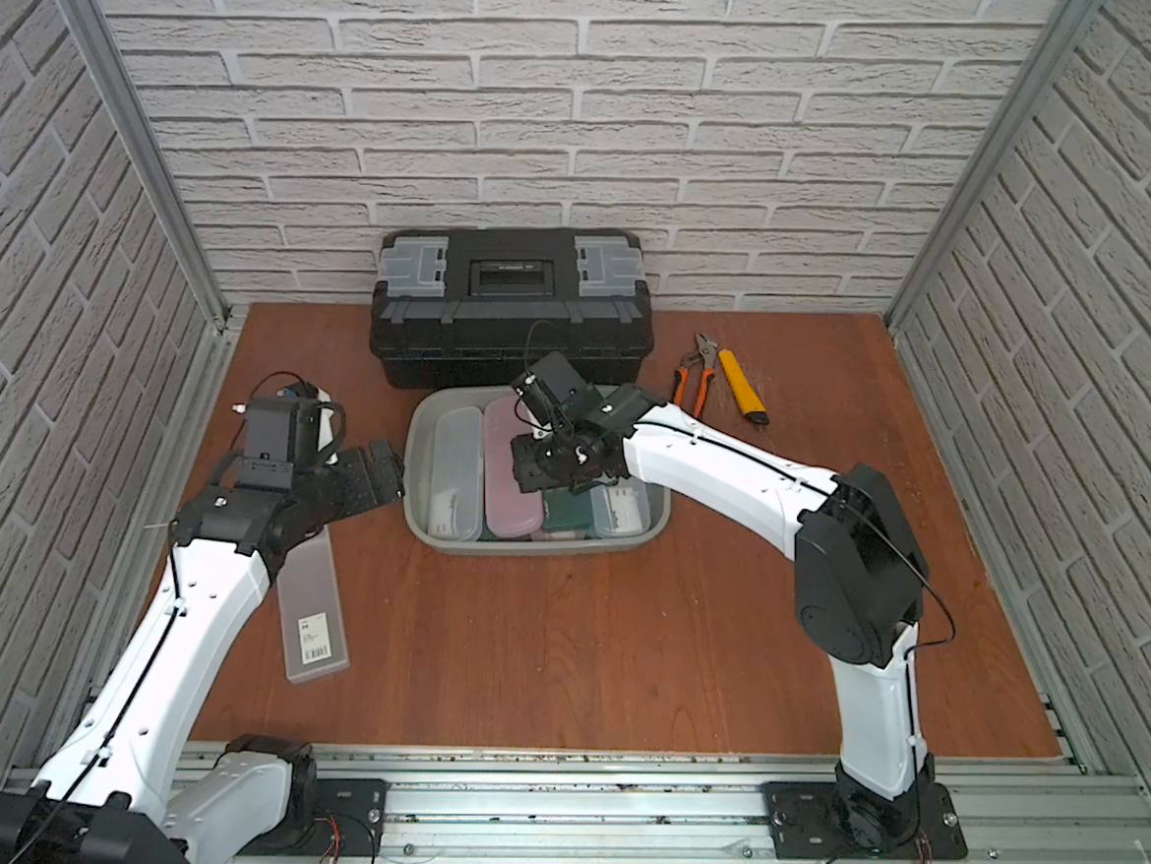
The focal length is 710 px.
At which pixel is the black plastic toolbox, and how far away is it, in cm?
(525, 304), 99.8 cm
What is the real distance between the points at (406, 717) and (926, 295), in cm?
103.5
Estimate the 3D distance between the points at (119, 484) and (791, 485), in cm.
89.0
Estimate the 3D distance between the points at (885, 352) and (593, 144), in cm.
60.2
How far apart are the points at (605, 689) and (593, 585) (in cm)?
13.0
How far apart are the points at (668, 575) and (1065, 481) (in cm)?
50.2
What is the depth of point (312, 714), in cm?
82.8
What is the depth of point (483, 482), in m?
0.972
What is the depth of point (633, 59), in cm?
92.2
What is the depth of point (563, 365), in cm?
73.0
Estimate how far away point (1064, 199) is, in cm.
89.6
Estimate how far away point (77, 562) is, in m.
0.892
